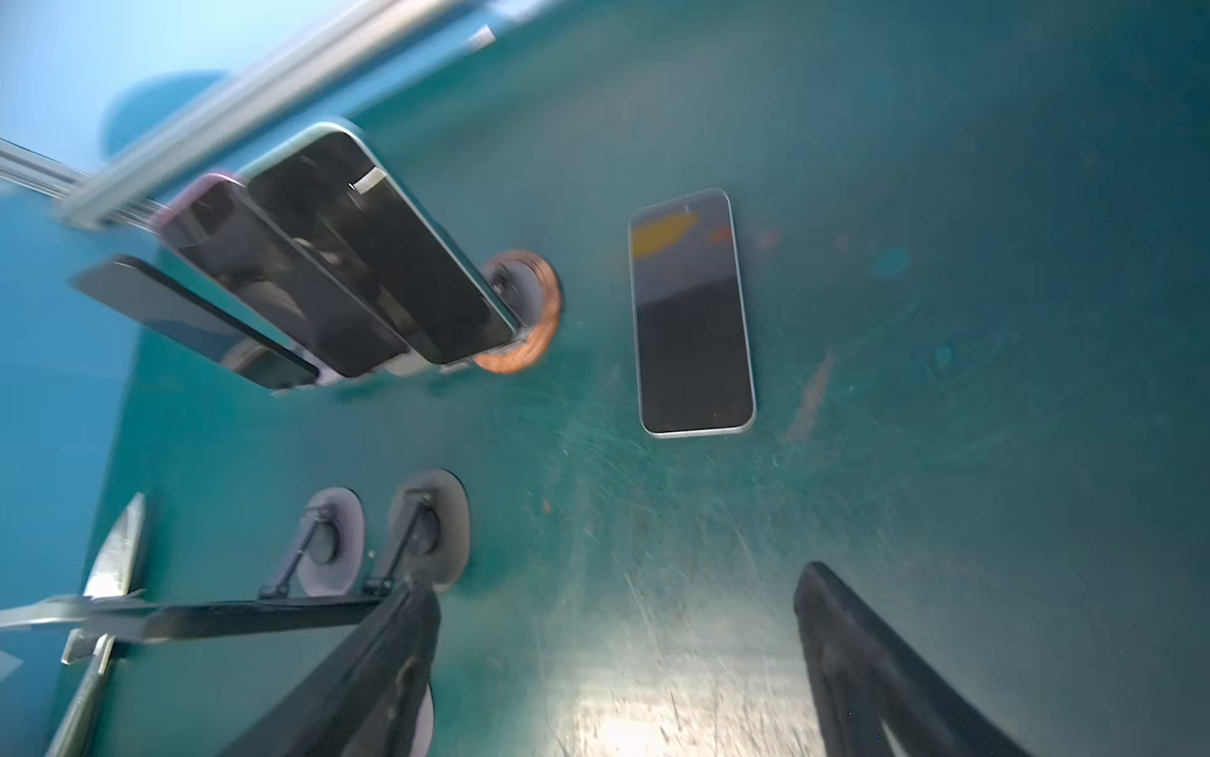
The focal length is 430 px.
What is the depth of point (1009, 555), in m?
0.193
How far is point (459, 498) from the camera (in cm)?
32.1
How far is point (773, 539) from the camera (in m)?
0.232
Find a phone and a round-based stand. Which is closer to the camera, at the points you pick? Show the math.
Phone: pixel (691, 327), depth ≈ 27.1 cm
Round-based stand: pixel (523, 279), depth ≈ 32.9 cm
Depths: 27.1 < 32.9
Answer: phone
